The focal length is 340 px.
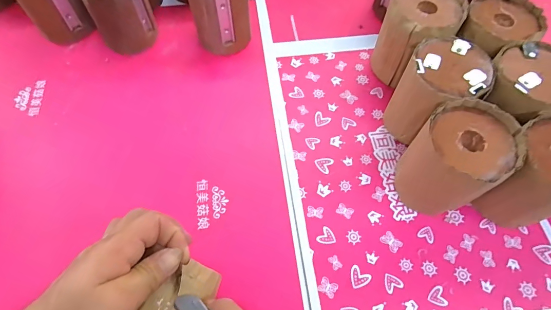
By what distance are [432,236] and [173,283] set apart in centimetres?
27.6

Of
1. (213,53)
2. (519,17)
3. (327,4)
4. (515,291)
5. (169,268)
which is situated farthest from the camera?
(327,4)

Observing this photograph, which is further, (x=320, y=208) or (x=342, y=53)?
(x=342, y=53)

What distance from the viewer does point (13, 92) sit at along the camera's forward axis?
460 mm

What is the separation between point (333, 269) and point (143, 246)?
0.653 ft

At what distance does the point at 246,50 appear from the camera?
1.661 ft

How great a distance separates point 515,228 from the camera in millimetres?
383

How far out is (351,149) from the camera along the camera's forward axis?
43.2 cm

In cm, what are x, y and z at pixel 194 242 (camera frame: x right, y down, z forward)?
(-8.8, 9.6, 37.5)

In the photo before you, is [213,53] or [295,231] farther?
[213,53]

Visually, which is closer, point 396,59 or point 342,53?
point 396,59

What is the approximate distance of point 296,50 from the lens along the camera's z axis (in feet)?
1.658

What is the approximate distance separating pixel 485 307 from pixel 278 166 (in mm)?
261

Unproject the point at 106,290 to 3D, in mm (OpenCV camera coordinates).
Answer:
(-108, 87, 219)

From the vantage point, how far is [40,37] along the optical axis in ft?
1.672

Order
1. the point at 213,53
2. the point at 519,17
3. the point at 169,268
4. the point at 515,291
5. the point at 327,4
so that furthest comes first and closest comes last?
1. the point at 327,4
2. the point at 213,53
3. the point at 519,17
4. the point at 515,291
5. the point at 169,268

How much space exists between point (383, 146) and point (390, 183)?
1.98 inches

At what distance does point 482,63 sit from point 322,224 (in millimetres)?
239

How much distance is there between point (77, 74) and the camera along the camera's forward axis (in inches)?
18.87

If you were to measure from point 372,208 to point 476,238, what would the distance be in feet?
0.377

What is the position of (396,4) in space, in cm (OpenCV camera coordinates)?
(14.2, -17.7, 40.3)

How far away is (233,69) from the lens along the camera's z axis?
19.38 inches

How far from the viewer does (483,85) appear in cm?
34.2
